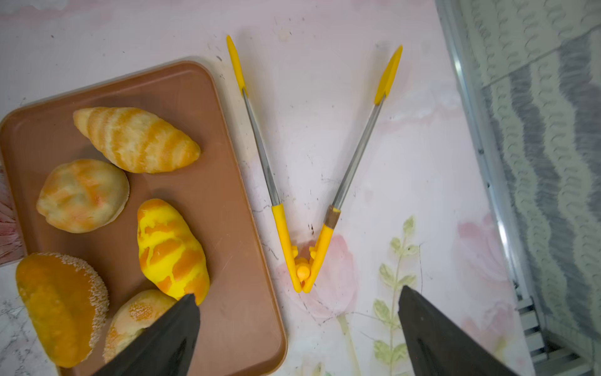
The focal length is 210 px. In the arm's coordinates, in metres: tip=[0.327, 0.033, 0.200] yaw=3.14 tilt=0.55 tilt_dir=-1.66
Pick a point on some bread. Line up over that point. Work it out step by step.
Bread: pixel (172, 255)
Going straight down, the gripper lands at: (291, 241)
Offset right in the picture ≈ -0.133 m
Offset up in the picture ≈ -0.012 m
Picture right, in the arm's axes = (cos(yaw), sin(yaw)) = (cos(3.14), sin(3.14)) = (-1.000, 0.002)
Picture up, in the arm's axes = (-sin(yaw), cos(yaw)) = (-0.002, -1.000)
Move = offset right × picture right + offset up × picture up = -0.133 × (-1.000, 0.002) + (-0.012) × (-0.002, -1.000) = (0.133, 0.012) m
Goal = tip + move = (0.327, 0.033) + (0.133, 0.012) = (0.460, 0.045) m
Distance to move = √(0.133² + 0.012²) = 0.134 m
Already lined up (within 0.02 m)? 0.134 ≥ 0.02, so no
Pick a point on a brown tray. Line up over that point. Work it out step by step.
Brown tray: pixel (241, 345)
Going straight down, the gripper lands at: (291, 241)
Offset right in the picture ≈ -0.064 m
Offset up in the picture ≈ -0.127 m
Picture right, in the arm's axes = (cos(yaw), sin(yaw)) = (cos(3.14), sin(3.14)) = (-1.000, 0.002)
Picture up, in the arm's axes = (-sin(yaw), cos(yaw)) = (-0.002, -1.000)
Move = offset right × picture right + offset up × picture up = -0.064 × (-1.000, 0.002) + (-0.127) × (-0.002, -1.000) = (0.064, 0.127) m
Goal = tip + move = (0.327, 0.033) + (0.064, 0.127) = (0.391, 0.160) m
Distance to move = √(0.064² + 0.127²) = 0.142 m
Already lined up (within 0.02 m)? 0.142 ≥ 0.02, so no
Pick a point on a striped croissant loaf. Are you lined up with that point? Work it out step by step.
Striped croissant loaf: pixel (138, 141)
Going straight down, the gripper lands at: (291, 241)
Offset right in the picture ≈ -0.167 m
Offset up in the picture ≈ 0.103 m
Picture right, in the arm's axes = (cos(yaw), sin(yaw)) = (cos(3.14), sin(3.14)) = (-1.000, 0.002)
Picture up, in the arm's axes = (-sin(yaw), cos(yaw)) = (-0.002, -1.000)
Move = offset right × picture right + offset up × picture up = -0.167 × (-1.000, 0.002) + 0.103 × (-0.002, -1.000) = (0.167, -0.103) m
Goal = tip + move = (0.327, 0.033) + (0.167, -0.103) = (0.494, -0.070) m
Distance to move = √(0.167² + (-0.103)²) = 0.196 m
Lined up (within 0.02 m)? 0.196 ≥ 0.02, so no
